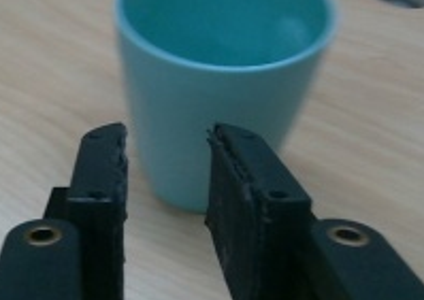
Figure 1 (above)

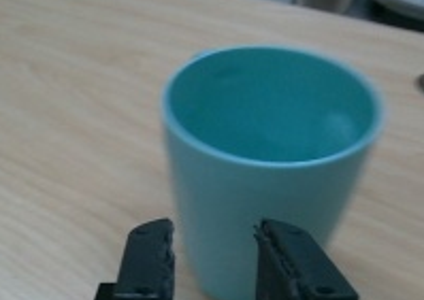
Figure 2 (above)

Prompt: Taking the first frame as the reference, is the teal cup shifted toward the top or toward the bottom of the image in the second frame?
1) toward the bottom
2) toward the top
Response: 1

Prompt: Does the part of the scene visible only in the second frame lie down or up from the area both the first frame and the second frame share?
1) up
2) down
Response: 1

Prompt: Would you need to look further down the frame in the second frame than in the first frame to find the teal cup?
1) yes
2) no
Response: 1

